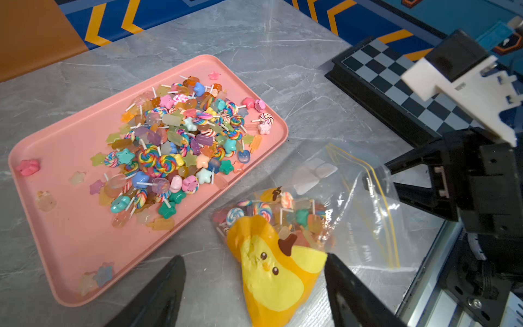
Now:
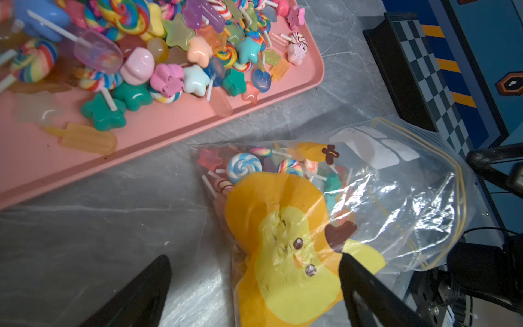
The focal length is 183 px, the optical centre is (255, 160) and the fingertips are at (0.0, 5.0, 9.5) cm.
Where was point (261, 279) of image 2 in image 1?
[246, 282]
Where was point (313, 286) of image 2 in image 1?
[280, 281]
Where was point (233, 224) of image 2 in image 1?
[234, 251]
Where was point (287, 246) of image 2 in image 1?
[256, 259]
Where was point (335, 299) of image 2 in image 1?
[304, 290]
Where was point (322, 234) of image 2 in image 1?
[277, 246]
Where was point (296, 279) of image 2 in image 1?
[268, 278]
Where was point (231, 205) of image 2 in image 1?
[228, 241]
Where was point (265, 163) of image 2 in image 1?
[247, 209]
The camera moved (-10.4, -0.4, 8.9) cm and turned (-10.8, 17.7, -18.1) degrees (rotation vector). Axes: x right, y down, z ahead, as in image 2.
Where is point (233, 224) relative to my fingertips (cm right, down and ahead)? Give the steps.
Same point in image 1: (234, 251)
Lens distortion: small
Without the rotation = (234, 251) rotated by (10.8, -17.7, 18.1) degrees = (153, 199)
Disparity in x = 153 − 233 = -80 px
Pixels from centre = 153 − 255 = -102 px
Depth = (focal length × move right − pixels from centre × move ahead) / disparity = (183 × (-10.4) − (-102) × 8.9) / (-80) = (-1903.2 − (-907.8)) / (-80) = -995.4 / (-80) = 12.4 cm
Right of the camera ≈ -1.5 cm
Down from the camera ≈ 4.0 cm
Offset = (right, down, depth) − fingertips = (-1.5, 4.0, 12.4) − (0.0, 5.0, 9.5) = (-1.5, -1.0, 2.9) cm
If I closed now, would that point be between the fingertips? no
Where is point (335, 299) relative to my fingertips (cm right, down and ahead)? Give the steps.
Same point in image 1: (304, 290)
Lens distortion: small
Without the rotation = (304, 290) rotated by (10.8, -17.7, 18.1) degrees = (212, 243)
Disparity in x = 212 − 335 = -123 px
Pixels from centre = 212 − 255 = -43 px
Depth = (focal length × move right − pixels from centre × move ahead) / disparity = (183 × (-10.4) − (-43) × 8.9) / (-123) = (-1903.2 − (-382.7)) / (-123) = -1520.5 / (-123) = 12.4 cm
Right of the camera ≈ 5.4 cm
Down from the camera ≈ 8.8 cm
Offset = (right, down, depth) − fingertips = (5.4, 8.8, 12.4) − (0.0, 5.0, 9.5) = (5.4, 3.8, 2.9) cm
If I closed now, would that point be between the fingertips? no
